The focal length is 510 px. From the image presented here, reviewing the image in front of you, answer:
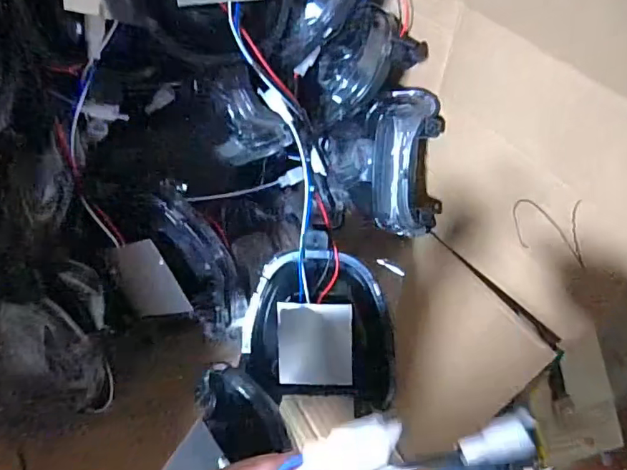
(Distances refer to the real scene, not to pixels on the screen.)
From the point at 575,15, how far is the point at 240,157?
286 millimetres

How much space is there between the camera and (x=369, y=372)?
437 mm

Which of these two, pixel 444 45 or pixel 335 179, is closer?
pixel 444 45

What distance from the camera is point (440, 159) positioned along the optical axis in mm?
459

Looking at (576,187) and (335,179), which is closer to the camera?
(576,187)

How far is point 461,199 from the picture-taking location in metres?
0.454

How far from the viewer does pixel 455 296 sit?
1.483ft

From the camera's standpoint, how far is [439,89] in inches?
17.16

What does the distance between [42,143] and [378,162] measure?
0.901ft

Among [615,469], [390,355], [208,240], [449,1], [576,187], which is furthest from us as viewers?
[615,469]

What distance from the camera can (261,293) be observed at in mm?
448

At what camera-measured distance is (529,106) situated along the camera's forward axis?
1.180 feet

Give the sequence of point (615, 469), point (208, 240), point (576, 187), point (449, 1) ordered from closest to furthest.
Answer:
point (576, 187) < point (449, 1) < point (208, 240) < point (615, 469)

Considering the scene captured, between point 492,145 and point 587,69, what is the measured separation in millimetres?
107

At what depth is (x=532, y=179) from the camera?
0.380m

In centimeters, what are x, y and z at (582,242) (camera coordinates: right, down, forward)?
(20.1, 0.6, 36.1)

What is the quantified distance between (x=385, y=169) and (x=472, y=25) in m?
0.139

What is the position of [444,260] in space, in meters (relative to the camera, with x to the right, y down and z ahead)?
(0.124, 0.024, 0.469)

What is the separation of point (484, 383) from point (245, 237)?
0.255 meters

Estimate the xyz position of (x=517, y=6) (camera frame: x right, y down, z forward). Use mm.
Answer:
(142, -159, 335)

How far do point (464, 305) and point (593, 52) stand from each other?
235mm

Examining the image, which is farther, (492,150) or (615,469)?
(615,469)

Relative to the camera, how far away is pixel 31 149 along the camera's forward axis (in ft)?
1.377
